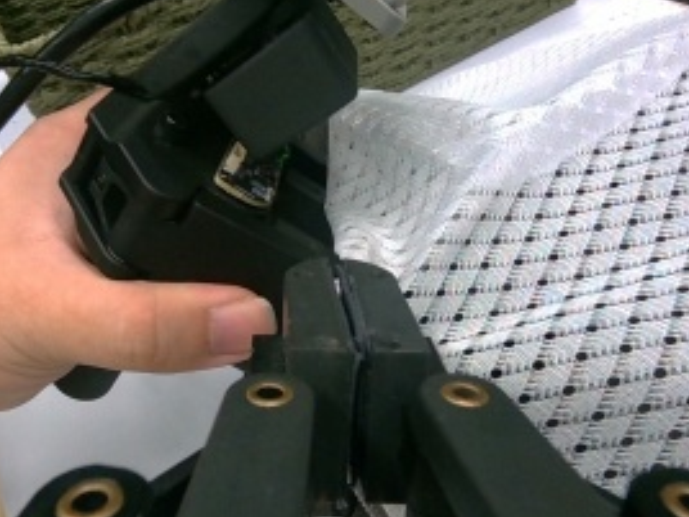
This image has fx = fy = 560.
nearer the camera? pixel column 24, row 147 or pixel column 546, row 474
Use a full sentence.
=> Of pixel column 24, row 147 and pixel column 546, row 474, the one in front from the camera's view is pixel column 546, row 474.
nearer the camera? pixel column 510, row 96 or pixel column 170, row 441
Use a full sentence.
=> Of pixel column 510, row 96 and pixel column 170, row 441, the one in front from the camera's view is pixel column 170, row 441.
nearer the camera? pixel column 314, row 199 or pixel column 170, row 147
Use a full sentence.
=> Of pixel column 314, row 199 and pixel column 170, row 147, the one in front from the camera's view is pixel column 170, row 147.
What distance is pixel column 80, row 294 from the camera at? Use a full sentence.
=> Pixel column 80, row 294 lies at roughly 0.122 metres from the camera.
